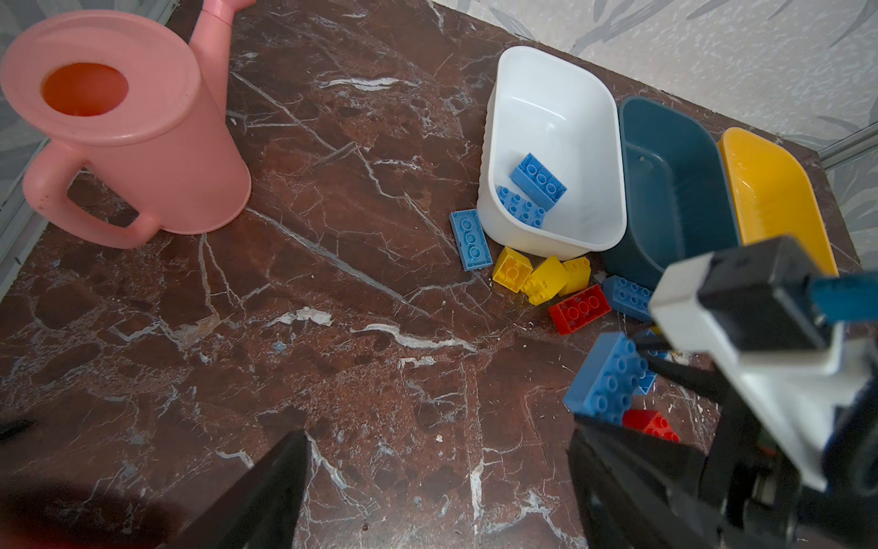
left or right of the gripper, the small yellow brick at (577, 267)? right
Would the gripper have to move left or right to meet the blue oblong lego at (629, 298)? right
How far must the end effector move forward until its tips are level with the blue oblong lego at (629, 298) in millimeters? 247
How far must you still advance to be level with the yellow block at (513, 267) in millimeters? 233
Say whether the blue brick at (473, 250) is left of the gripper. no
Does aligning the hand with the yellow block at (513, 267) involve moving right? yes
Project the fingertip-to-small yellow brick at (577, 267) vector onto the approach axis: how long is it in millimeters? 245
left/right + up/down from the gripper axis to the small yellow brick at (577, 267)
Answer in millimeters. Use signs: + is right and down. 158, 62
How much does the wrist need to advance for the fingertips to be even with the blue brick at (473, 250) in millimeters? 252
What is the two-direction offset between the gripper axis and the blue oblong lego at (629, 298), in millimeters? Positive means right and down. 227, 100
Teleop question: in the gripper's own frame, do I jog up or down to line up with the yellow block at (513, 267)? down
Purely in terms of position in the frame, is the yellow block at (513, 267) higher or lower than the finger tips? higher
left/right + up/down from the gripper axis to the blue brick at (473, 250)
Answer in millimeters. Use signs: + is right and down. 42, 45
